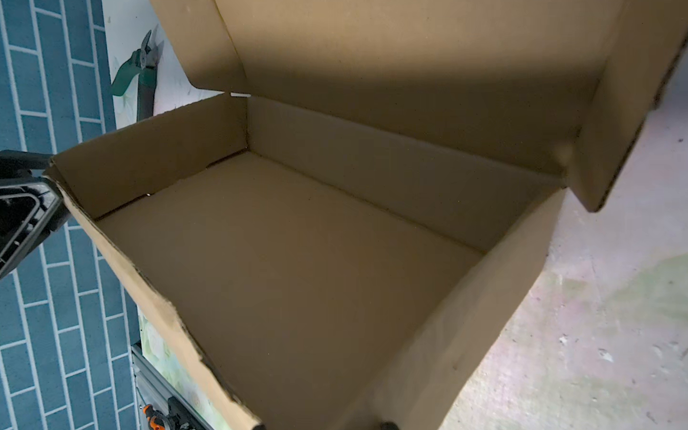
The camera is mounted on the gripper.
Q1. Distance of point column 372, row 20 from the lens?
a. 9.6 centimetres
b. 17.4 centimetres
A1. b. 17.4 centimetres

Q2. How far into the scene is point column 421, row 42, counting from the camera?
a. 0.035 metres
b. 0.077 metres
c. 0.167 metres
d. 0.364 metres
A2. c. 0.167 metres

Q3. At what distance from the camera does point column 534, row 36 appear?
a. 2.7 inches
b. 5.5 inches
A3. b. 5.5 inches

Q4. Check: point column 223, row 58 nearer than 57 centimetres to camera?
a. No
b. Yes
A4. b. Yes

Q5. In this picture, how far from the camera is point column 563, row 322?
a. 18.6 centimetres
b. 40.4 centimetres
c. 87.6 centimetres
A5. a. 18.6 centimetres

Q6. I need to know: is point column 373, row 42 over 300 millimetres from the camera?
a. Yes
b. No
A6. b. No

